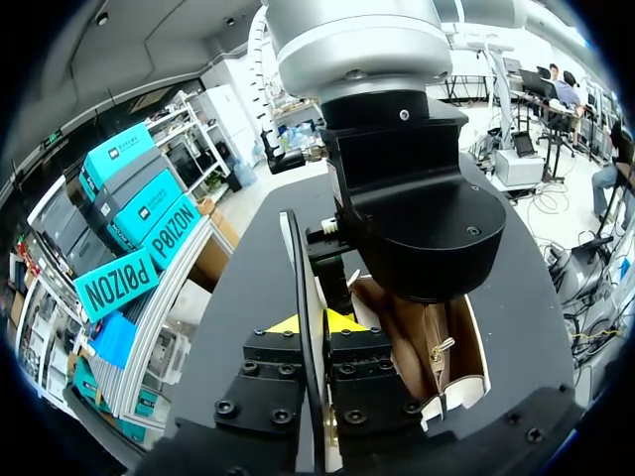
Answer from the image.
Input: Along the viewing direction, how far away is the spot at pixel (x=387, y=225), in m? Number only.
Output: 0.083
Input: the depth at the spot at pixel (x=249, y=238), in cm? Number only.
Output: 58.3
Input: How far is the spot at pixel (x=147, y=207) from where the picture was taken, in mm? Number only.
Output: 650
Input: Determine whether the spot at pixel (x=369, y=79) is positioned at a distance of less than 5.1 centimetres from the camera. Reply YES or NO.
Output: NO.
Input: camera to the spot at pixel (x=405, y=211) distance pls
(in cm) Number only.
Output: 8.7
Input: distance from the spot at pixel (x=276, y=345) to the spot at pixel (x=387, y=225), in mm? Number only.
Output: 68
